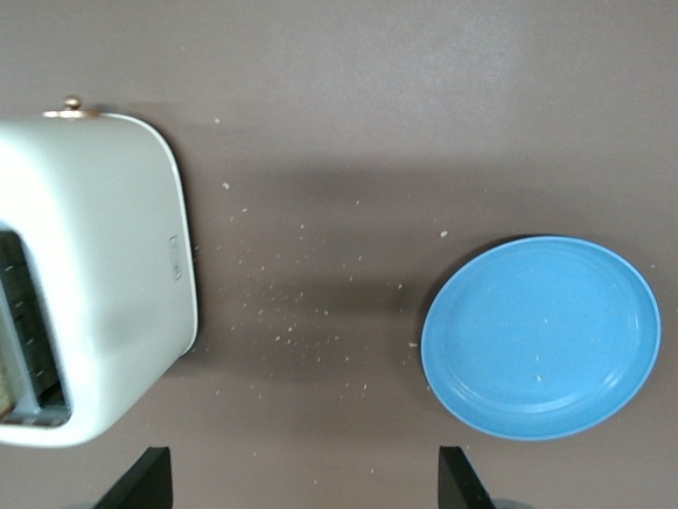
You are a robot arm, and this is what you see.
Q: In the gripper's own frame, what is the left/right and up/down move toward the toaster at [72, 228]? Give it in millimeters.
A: left 148 millimeters; up 87 millimeters
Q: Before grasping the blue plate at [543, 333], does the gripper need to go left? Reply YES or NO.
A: NO
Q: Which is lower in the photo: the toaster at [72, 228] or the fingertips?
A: the fingertips
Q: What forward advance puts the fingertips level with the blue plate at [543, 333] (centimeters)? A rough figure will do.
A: 24 centimeters
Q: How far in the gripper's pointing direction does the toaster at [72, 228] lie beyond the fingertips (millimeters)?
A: 114 millimeters
